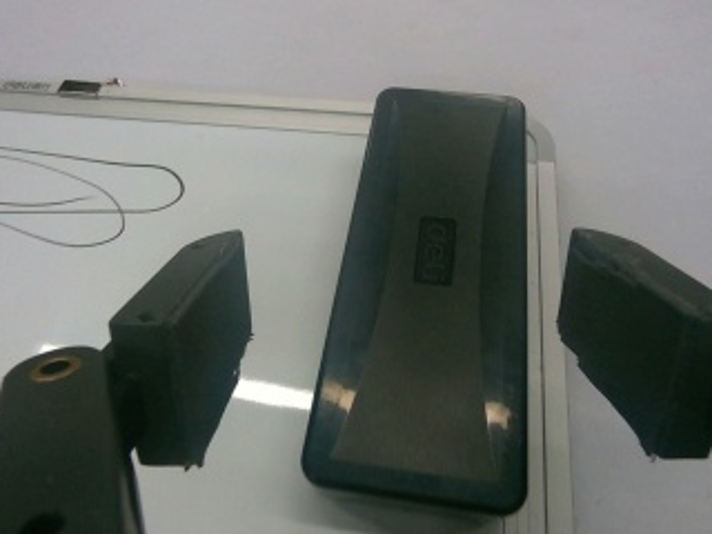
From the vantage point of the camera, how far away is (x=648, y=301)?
0.075 m

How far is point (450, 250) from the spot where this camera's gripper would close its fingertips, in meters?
0.028

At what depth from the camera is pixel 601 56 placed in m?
0.225

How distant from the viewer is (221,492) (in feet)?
0.446

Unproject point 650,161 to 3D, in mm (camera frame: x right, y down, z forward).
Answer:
(120, -43, 193)

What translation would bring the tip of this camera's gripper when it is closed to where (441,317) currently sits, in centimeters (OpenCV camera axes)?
(1.0, 0.6, 1.2)

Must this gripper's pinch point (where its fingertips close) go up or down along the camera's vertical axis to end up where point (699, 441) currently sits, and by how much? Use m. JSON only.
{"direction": "down", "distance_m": 0.021}

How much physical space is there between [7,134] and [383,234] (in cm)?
17.6

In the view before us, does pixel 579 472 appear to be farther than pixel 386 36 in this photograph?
No

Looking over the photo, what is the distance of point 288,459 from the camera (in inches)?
5.49

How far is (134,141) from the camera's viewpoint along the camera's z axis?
0.201 m

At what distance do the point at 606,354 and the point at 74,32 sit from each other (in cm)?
29.4

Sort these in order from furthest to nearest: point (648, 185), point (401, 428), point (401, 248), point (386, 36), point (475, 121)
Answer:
1. point (386, 36)
2. point (648, 185)
3. point (475, 121)
4. point (401, 248)
5. point (401, 428)

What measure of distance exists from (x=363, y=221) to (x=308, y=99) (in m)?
0.105

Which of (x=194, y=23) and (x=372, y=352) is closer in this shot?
(x=372, y=352)

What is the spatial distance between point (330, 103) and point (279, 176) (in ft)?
0.133

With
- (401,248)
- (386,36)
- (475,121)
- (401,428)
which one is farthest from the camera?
(386,36)

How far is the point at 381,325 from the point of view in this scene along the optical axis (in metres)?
0.124

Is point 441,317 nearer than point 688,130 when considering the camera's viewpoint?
Yes

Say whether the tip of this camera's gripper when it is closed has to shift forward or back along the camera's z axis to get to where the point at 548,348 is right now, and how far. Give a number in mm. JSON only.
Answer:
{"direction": "forward", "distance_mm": 35}

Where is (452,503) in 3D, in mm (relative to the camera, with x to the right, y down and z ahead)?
(21, 51, 103)

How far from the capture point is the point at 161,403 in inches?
2.83

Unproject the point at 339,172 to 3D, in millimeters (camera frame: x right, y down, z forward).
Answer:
(-6, -37, 188)

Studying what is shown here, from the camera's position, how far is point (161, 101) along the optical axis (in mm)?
209

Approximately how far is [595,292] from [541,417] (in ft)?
0.212

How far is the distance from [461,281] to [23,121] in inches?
7.92

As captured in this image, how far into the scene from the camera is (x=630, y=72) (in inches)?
8.64
